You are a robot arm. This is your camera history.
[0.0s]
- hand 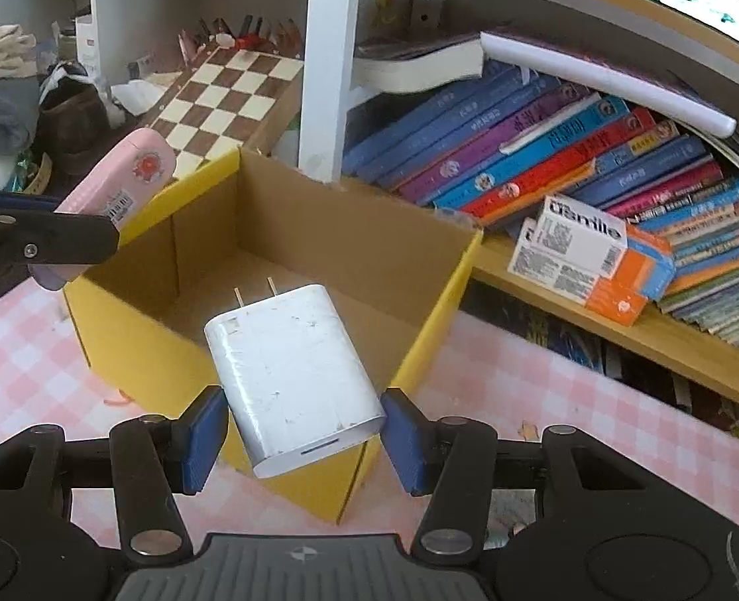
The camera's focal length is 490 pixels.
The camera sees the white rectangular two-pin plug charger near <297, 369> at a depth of 14 centimetres.
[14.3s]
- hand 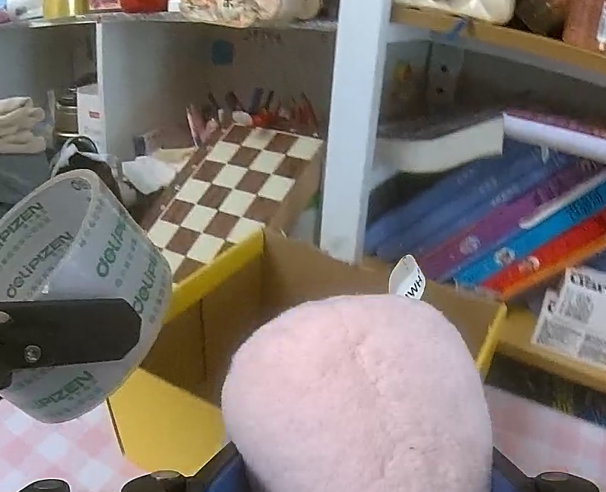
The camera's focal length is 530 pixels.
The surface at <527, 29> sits 43 centimetres from the camera.
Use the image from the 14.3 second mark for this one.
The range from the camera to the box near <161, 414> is 34 centimetres.
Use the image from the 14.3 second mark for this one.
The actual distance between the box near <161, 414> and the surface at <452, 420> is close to 27 centimetres.
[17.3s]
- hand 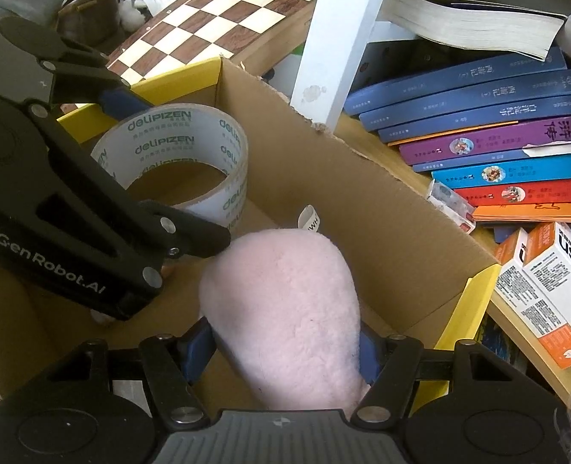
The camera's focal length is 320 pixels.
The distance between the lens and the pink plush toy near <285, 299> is 11 centimetres.
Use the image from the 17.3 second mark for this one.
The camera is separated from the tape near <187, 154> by 19 centimetres.
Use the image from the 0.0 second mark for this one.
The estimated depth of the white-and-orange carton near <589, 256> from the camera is 43 centimetres.
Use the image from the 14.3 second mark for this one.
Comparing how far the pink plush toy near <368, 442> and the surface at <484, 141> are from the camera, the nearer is the pink plush toy near <368, 442>.
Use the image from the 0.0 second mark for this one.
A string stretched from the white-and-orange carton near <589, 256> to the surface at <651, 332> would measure 12 centimetres.
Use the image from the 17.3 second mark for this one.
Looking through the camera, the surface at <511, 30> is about 14 centimetres away.
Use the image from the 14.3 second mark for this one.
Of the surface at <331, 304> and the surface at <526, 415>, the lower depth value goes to the surface at <331, 304>.
